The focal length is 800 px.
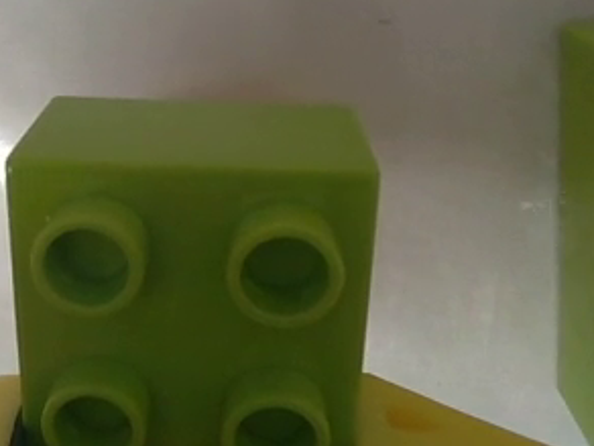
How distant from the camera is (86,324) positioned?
0.074 meters

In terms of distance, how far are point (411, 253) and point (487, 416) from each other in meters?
0.035

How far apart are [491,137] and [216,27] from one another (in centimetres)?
4.5

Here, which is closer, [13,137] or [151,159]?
[151,159]

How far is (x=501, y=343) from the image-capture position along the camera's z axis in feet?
0.471

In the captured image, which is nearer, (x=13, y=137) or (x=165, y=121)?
(x=165, y=121)

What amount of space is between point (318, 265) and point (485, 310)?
0.241 ft

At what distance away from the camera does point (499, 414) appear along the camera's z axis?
0.150 m

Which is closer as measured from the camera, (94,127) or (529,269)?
(94,127)

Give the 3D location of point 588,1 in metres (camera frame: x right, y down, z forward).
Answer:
(0.042, -0.032, 0.119)

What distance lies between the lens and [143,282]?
7.3 centimetres

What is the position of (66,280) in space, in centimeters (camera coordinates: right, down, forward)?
(-2.1, 0.5, 7.1)

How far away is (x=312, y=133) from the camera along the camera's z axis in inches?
3.13

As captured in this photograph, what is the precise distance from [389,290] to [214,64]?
0.048 m

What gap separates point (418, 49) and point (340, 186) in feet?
0.185

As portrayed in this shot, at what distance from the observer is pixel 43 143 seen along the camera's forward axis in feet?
0.235

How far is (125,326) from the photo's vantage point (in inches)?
2.94

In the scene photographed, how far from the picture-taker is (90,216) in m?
0.067

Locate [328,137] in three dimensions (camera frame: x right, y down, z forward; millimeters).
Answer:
(3, -8, 79)

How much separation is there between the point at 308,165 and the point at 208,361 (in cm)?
2.1

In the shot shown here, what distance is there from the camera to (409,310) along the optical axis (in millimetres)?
140
